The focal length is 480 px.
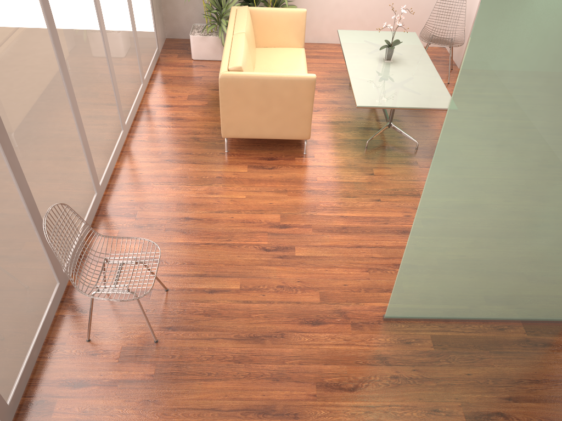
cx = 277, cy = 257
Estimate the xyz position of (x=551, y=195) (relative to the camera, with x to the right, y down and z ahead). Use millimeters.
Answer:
(1485, -337, 2627)

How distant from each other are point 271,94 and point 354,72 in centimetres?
108

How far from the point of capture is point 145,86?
222 inches

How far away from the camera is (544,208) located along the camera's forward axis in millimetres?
2691

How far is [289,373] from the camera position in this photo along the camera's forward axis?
3.06 meters

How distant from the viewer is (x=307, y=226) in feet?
13.3

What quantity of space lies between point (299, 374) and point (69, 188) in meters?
2.12

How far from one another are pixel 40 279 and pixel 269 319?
1509mm

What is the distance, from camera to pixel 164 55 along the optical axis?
21.0 ft

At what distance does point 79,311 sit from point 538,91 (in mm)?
3023

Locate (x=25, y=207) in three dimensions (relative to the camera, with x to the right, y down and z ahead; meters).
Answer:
(-1.50, -0.30, 2.88)

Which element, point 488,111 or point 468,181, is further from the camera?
point 468,181

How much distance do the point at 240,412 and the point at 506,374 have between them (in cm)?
172

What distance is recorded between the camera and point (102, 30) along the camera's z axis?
4.15m

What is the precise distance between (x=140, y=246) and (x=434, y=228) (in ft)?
7.36

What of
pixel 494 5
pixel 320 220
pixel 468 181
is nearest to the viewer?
pixel 494 5

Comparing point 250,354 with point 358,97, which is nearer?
point 250,354

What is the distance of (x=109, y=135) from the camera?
14.4 ft

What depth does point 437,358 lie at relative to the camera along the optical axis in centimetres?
318

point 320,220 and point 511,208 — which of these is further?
point 320,220

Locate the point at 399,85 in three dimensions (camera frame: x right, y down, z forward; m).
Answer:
(1.19, -1.68, 4.74)

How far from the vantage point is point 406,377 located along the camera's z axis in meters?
3.07

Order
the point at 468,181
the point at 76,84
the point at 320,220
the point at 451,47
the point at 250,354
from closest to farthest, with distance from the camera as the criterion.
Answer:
the point at 468,181
the point at 250,354
the point at 76,84
the point at 320,220
the point at 451,47
